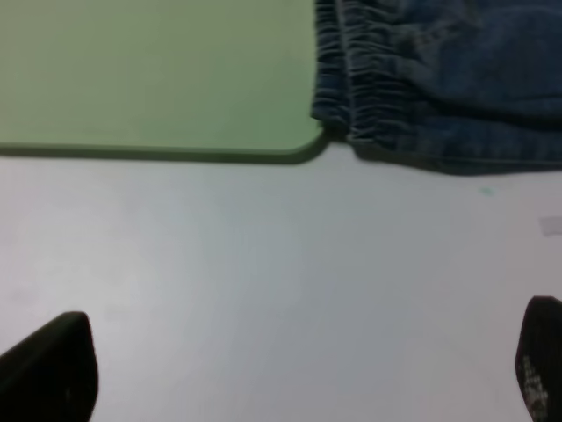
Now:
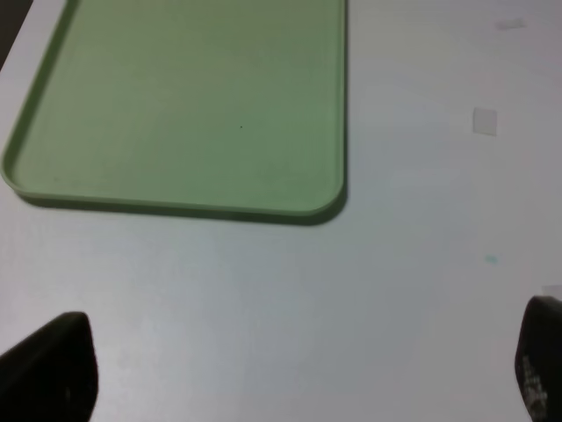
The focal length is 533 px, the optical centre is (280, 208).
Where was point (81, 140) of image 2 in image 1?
[39, 79]
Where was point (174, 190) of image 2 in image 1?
[146, 132]
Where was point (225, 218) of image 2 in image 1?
[203, 160]
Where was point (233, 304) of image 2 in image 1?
[217, 252]
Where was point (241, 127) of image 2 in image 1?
[214, 56]
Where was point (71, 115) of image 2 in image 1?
[26, 51]
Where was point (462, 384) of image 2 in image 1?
[454, 321]
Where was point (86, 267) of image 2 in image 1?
[58, 221]
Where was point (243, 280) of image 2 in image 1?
[226, 226]
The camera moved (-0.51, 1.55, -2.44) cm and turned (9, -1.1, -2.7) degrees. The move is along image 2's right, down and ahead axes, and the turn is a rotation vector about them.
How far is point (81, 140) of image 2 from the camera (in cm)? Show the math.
Match in image 1: (39, 79)
Lens distortion: small
Without the rotation = (39, 79) rotated by (-9, 1.1, 2.7) degrees = (62, 155)
Shift in x = 62 - 81 = -19 px
Pixels from centre = 62 - 280 = -218 px
Depth = (focal length * move right - pixels from centre * move ahead) / shift = (533 * (-0.51) - (-218) * (-2.44)) / (-19) = (-271.83 - 531.92) / (-19) = -803.75 / (-19) = 42.3 cm
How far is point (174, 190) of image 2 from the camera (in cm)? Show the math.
Match in image 1: (146, 132)
Lens distortion: small
Without the rotation = (146, 132) rotated by (-9, 1.1, 2.7) degrees = (160, 210)
Shift in y = 210 - 190 = 20 px
Pixels from centre = 210 - 208 = 2 px
Depth = (focal length * move down - pixels from centre * move ahead) / shift = (533 * 1.55 - 2 * (-2.44)) / 20 = (826.15 - (-4.88)) / 20 = 831.03 / 20 = 41.6 cm
